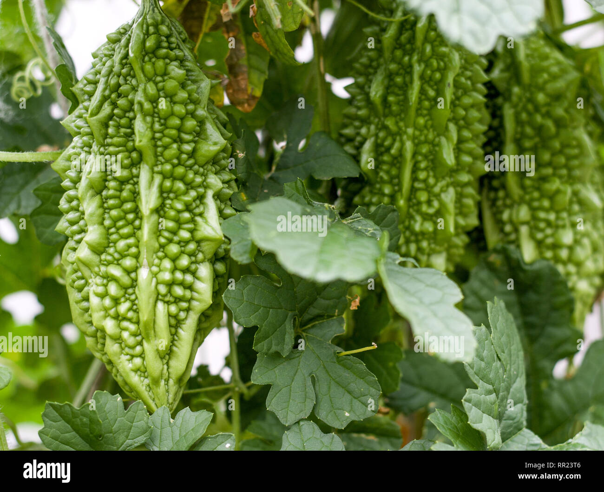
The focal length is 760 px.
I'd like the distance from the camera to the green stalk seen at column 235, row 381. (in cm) 46.7 cm
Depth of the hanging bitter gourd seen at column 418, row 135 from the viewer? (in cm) 46.7 cm
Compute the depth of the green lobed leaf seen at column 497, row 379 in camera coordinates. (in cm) 41.1 cm
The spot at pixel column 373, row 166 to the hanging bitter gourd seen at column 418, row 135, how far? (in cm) 3.4 cm
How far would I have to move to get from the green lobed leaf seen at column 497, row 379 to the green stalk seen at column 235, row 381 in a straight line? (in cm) 15.8 cm
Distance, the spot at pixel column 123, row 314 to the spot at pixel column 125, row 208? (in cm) 5.7 cm
